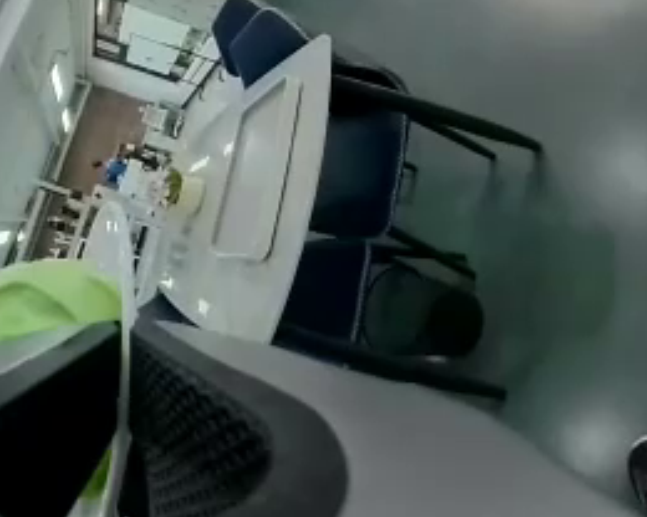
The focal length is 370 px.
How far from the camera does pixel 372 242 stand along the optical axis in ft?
3.466

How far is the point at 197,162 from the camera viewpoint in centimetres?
143.3

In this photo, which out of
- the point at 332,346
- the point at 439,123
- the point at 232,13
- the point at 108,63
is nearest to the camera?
the point at 332,346

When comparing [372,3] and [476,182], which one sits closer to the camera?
[476,182]

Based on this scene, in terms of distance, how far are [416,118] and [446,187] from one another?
527 mm

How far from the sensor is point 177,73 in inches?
223.69

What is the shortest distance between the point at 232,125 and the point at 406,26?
1.245 metres

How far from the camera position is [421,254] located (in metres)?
1.147

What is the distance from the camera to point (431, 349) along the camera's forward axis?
1302 millimetres

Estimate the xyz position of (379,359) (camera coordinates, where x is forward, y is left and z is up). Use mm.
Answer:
(886, -123, -211)

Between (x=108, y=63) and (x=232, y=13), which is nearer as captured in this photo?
(x=232, y=13)

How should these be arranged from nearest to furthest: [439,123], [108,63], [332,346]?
1. [332,346]
2. [439,123]
3. [108,63]

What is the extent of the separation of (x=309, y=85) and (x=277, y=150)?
0.153 metres

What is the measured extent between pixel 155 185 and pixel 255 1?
2.701 feet

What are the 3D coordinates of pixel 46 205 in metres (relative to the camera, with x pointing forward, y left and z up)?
(2.792, 2.459, 0.377)

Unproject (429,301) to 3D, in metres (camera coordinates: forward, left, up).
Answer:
(1.343, -0.336, -0.141)

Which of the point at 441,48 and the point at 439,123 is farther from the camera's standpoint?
the point at 441,48

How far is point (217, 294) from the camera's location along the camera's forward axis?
2.995ft

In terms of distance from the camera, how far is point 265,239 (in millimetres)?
742

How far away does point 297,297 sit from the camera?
1.191 m

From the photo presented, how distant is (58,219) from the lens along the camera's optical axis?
110.96 inches

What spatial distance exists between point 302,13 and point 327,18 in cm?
54.7

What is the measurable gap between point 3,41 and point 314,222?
3.506 m
